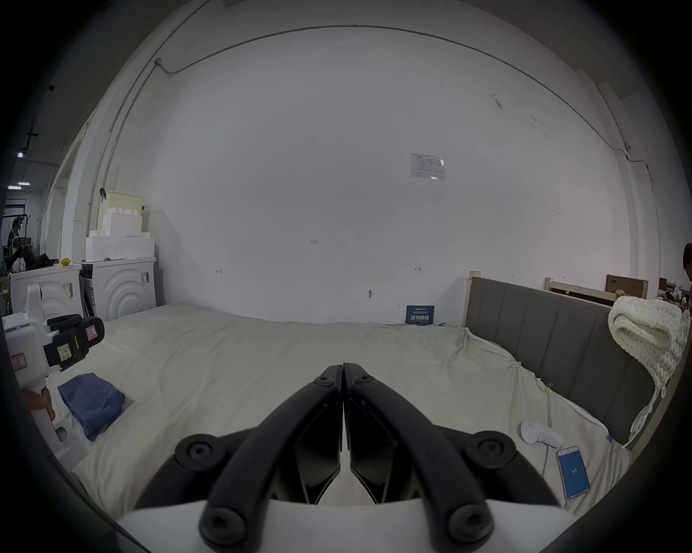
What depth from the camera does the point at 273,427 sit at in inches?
2.09

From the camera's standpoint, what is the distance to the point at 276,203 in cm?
113.5

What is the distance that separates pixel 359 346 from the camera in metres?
0.830

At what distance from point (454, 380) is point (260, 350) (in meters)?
0.708

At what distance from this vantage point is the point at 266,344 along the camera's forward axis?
0.789 metres

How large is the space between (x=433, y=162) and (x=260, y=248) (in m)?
1.196

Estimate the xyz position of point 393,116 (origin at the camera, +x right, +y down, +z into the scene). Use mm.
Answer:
(301, -1039, 1042)

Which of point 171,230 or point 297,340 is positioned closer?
point 297,340

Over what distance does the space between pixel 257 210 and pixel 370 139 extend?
2.696 feet

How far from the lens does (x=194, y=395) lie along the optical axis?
39.3cm

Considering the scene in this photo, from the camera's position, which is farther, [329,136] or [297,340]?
[329,136]

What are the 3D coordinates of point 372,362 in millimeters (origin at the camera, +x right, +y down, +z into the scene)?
(92, 308, 693)

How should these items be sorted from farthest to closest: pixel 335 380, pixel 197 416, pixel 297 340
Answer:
1. pixel 297 340
2. pixel 197 416
3. pixel 335 380

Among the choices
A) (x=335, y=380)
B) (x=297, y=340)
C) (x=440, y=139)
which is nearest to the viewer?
(x=335, y=380)

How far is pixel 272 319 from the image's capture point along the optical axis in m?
1.203

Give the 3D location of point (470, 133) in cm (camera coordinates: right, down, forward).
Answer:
(86.8, -100.6, 102.3)

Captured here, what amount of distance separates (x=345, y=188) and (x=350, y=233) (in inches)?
10.64

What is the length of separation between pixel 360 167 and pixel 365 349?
0.983 m

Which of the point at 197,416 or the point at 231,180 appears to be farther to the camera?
the point at 231,180

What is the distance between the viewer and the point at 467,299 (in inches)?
41.96

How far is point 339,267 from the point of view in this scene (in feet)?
3.806

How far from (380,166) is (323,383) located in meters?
1.246

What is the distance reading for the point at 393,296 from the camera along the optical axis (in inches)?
45.92
